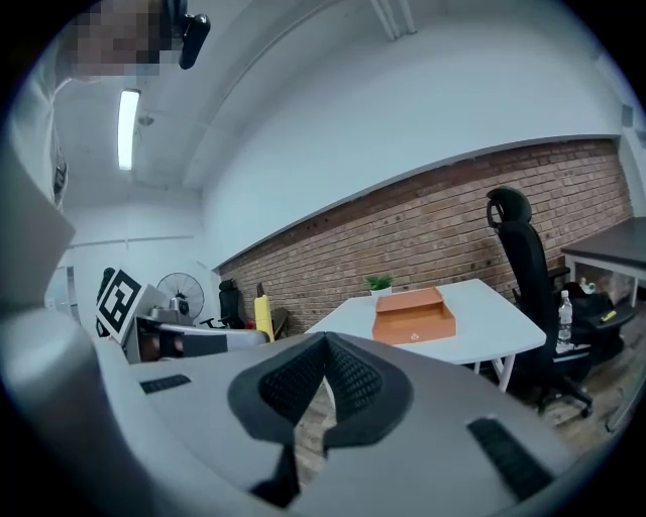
sensor-to-pixel column 281, row 271 distance (cm) ... 167.2
Euclidean distance pixel column 345, row 131 to pixel column 334, row 164 (cm) ... 27.5
pixel column 331, row 145 observed depth (cm) ... 103.4
closest between pixel column 387, row 324 and pixel column 334, row 164 ... pixel column 387, row 324
distance camera to pixel column 255, row 144 (cm) ... 154.4
